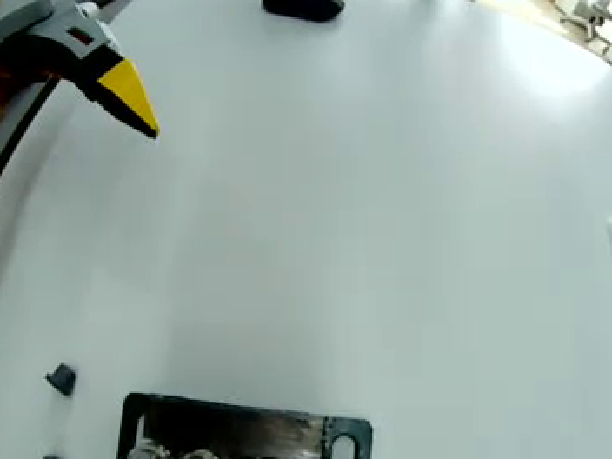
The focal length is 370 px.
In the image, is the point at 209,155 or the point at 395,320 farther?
the point at 209,155

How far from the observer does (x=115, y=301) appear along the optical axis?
0.206m

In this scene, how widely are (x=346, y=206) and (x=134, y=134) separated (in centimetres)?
18.5

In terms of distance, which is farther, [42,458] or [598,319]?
[598,319]

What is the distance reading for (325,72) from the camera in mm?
332

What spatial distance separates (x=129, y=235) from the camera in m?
0.231

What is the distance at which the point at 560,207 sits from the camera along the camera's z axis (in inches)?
10.68

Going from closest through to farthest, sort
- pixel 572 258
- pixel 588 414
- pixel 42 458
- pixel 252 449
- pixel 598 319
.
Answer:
1. pixel 252 449
2. pixel 42 458
3. pixel 588 414
4. pixel 598 319
5. pixel 572 258

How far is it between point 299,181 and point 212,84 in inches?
5.64

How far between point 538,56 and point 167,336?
0.584 m

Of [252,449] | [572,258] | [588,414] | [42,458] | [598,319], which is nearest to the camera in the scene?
[252,449]

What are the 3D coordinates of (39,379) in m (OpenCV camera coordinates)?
(-0.171, 0.084, 0.175)

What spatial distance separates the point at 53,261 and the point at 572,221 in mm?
415

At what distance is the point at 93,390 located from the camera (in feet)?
0.576

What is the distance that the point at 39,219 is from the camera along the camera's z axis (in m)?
0.238

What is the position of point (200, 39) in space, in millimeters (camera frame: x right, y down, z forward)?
(-112, -221, 365)

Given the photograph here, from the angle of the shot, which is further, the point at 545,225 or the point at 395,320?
the point at 545,225

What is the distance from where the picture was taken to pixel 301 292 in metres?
0.214

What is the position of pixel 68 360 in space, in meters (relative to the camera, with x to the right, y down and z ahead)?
(-0.148, 0.072, 0.184)

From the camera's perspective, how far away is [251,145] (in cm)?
27.5

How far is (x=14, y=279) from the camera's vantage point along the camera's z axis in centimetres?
21.1

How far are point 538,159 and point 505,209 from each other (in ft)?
0.305

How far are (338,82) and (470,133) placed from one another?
0.410 feet
